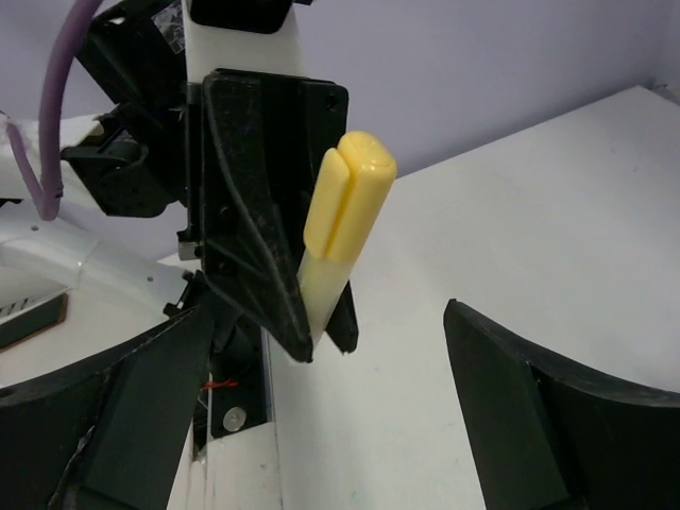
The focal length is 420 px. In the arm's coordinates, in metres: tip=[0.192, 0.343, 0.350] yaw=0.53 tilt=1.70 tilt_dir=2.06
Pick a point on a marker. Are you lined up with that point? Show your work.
Marker: pixel (357, 174)
Where the gripper would land if lowered straight down: below the image
Error right in the image ~ 0.023 m
Error up in the image ~ 0.008 m
Image right, in the arm's axes = (cos(yaw), sin(yaw)) = (cos(0.53), sin(0.53)) = (0.863, 0.506)
Image up, in the arm's axes = (-sin(yaw), cos(yaw)) = (-0.506, 0.863)
Move = error right * image right + error up * image up = 0.023 * (0.863, 0.506) + 0.008 * (-0.506, 0.863) = (0.016, 0.019) m
Target = tip + move = (0.192, 0.343) + (0.016, 0.019) = (0.208, 0.362) m
Length of the move = sqrt(0.016**2 + 0.019**2) = 0.025 m
Lined up (within 0.02 m)? 0.025 >= 0.02, so no
